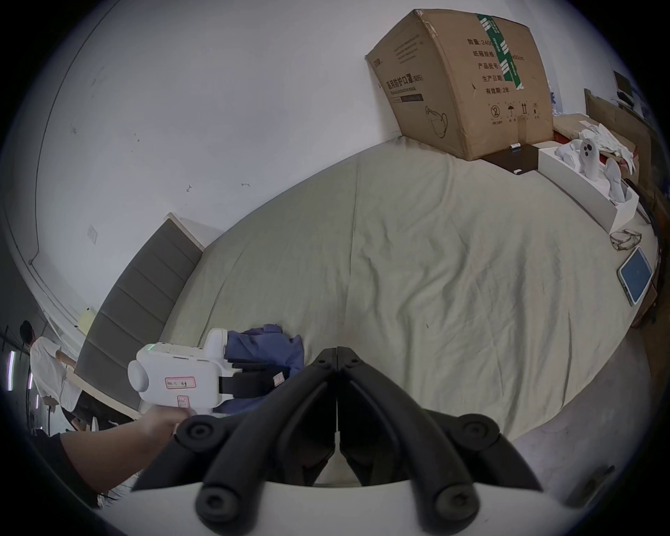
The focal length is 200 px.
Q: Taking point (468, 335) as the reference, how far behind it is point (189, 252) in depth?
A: 35.3 inches
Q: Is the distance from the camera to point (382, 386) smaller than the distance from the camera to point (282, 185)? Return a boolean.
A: true
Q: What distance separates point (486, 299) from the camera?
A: 8.9 inches
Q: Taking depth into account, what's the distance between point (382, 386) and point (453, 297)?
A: 9.5 inches
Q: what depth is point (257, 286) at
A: 20.3 inches
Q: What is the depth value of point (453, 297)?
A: 10.1 inches
